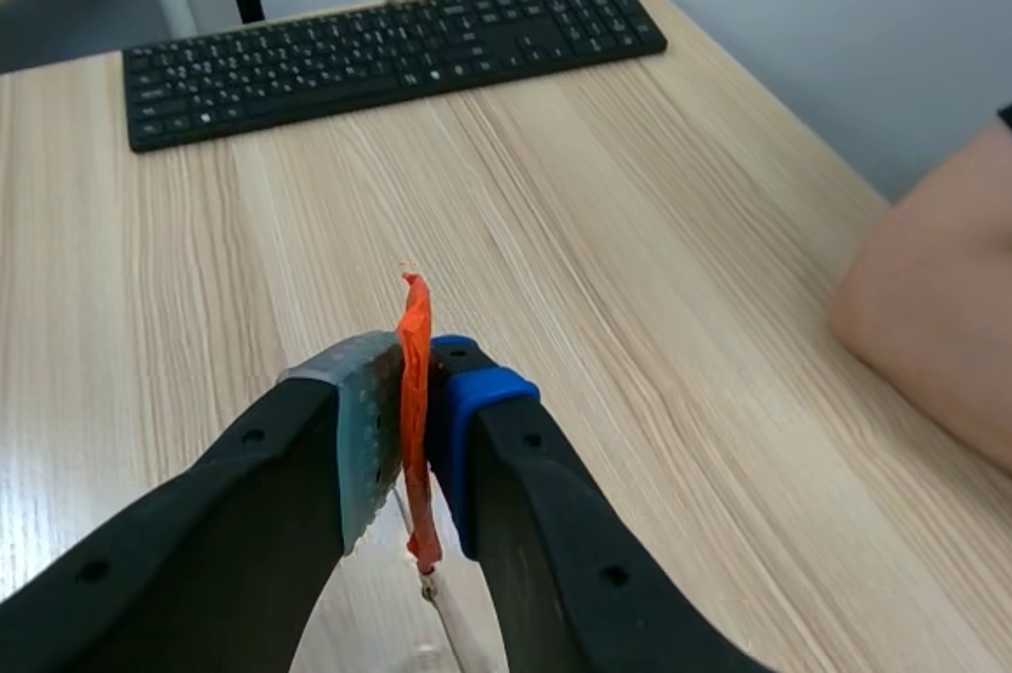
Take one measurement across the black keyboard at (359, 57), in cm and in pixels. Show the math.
Physical span ~ 41.7 cm
Endpoints: (125, 102), (641, 3)
Apparent span = sqrt((641 - 125)**2 + (102 - 3)**2) = 525 px
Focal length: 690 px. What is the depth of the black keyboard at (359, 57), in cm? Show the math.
Depth = focal length * physical span / apparent span = 690 * 41.7 / 525 = 54.8 cm
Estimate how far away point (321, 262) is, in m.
0.422
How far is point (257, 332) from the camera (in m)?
0.391
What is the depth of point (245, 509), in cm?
7.7
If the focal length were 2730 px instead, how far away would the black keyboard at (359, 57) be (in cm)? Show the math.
Depth = focal length * physical span / apparent span = 2730 * 41.7 / 525 = 216.8 cm
